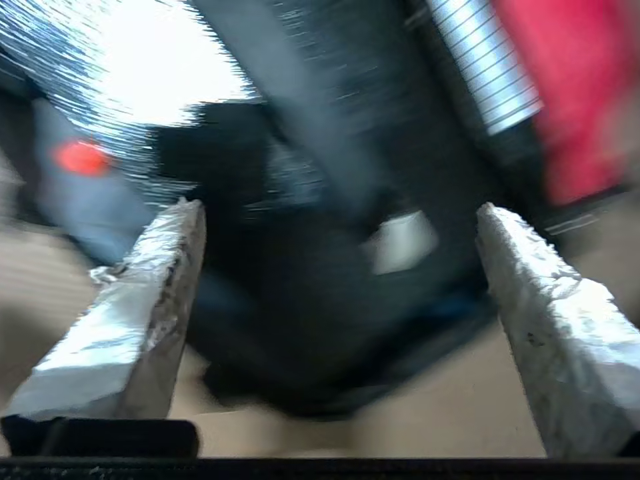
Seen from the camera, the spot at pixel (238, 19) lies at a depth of 17.9 centimeters.
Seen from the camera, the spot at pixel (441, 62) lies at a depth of 21.8 centimeters.
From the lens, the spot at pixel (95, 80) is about 17.0 centimeters away.
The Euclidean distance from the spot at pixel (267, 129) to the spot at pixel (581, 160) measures 18.5 centimeters.
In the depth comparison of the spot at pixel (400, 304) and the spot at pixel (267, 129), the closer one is the spot at pixel (267, 129).
